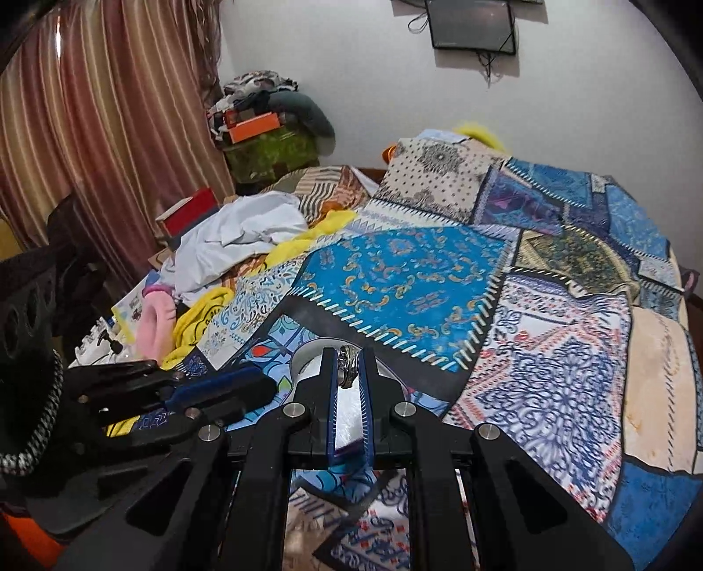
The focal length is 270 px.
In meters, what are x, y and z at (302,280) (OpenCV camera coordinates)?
(-0.047, -0.013, 0.319)

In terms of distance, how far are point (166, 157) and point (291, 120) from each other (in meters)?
0.831

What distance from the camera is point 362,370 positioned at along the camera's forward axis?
104mm

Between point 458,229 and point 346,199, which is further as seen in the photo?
point 346,199

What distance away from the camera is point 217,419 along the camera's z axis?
0.336 ft

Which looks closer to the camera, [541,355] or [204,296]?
[541,355]

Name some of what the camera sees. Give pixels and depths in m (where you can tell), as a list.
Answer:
- box (307, 359): 0.227 m
- chunky silver ring (346, 366)

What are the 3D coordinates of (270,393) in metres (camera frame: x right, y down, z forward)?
(-0.037, 0.053, 0.131)

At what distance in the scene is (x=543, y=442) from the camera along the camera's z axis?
0.116m

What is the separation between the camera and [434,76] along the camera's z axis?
3.186 feet

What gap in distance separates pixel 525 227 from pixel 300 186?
0.888 meters

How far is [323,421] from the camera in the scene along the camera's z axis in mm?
76

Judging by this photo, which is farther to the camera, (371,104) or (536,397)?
(371,104)

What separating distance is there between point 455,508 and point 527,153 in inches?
58.16

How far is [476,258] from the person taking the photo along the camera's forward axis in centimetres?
31.5

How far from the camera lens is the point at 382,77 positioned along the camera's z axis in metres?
1.104

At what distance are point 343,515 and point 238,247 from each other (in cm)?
67.7

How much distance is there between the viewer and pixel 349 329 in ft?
0.876
